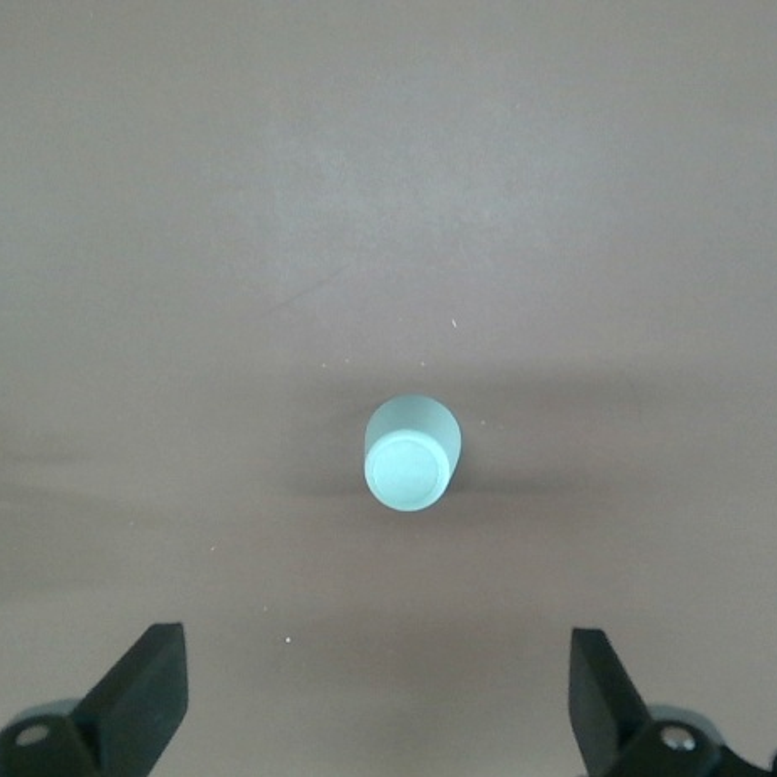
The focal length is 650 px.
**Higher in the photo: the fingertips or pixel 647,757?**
The fingertips.

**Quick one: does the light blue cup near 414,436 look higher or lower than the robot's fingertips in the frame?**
Higher.

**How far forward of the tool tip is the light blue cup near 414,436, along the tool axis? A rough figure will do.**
10 inches.

